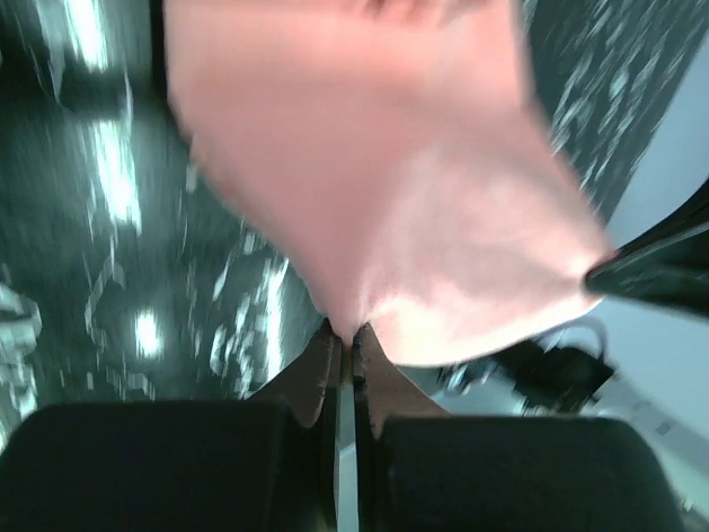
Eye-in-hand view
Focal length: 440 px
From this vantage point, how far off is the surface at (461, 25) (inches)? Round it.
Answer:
10 inches
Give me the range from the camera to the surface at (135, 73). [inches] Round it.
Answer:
7 inches
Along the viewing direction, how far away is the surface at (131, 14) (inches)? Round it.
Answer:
7 inches
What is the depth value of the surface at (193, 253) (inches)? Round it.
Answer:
10 inches
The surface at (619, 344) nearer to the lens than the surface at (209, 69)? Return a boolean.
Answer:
false
